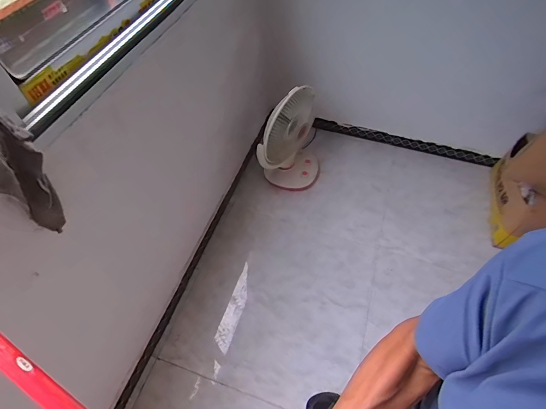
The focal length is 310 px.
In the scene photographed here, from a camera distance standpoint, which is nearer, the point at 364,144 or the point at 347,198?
the point at 347,198

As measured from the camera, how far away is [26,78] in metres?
0.587

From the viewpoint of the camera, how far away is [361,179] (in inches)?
73.71

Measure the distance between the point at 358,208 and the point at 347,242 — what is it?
23.8 centimetres

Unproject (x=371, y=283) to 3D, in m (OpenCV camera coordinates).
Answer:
(0.473, 0.377, 1.491)

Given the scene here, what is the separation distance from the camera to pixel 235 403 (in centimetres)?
121.2

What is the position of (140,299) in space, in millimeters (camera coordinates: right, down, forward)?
(-546, 395, 1283)

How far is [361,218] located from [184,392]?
118.4 centimetres

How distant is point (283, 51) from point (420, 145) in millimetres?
1047

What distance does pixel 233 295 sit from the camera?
1463 mm

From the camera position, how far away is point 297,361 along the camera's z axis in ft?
4.250

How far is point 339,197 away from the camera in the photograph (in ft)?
5.907

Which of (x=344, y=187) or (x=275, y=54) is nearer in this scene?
(x=275, y=54)

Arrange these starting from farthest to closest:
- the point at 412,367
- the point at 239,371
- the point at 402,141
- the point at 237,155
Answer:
the point at 402,141 → the point at 237,155 → the point at 239,371 → the point at 412,367

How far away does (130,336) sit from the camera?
1221 mm

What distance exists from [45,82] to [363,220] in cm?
149.0

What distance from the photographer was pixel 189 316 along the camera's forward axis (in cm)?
139.7

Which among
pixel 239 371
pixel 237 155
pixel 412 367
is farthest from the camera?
pixel 237 155

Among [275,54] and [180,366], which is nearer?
[180,366]

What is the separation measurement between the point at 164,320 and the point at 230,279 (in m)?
0.339

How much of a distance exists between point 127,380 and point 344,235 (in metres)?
1.164

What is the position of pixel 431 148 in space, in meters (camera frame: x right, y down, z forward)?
(0.993, -0.350, 1.949)

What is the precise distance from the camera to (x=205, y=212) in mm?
1571
